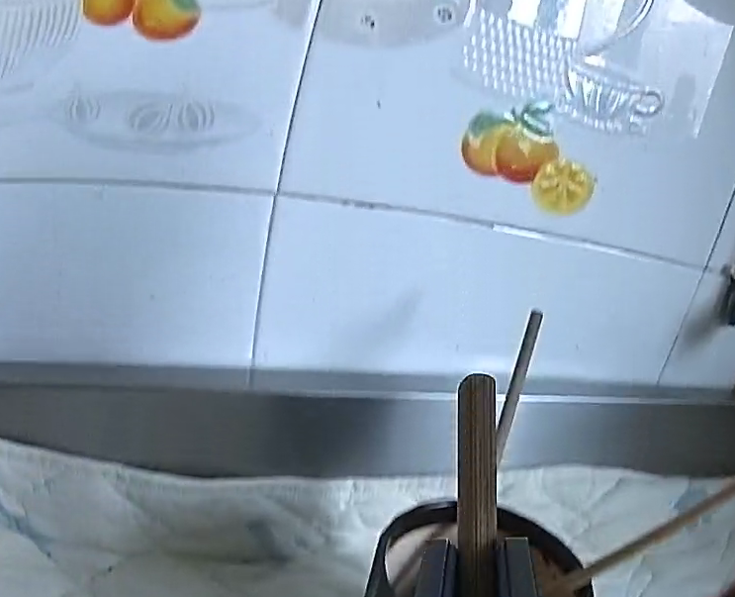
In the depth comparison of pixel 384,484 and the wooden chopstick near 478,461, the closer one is the wooden chopstick near 478,461.
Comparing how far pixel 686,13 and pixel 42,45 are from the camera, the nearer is pixel 42,45.
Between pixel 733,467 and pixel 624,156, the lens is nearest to pixel 624,156.
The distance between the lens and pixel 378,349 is 15.6 inches.
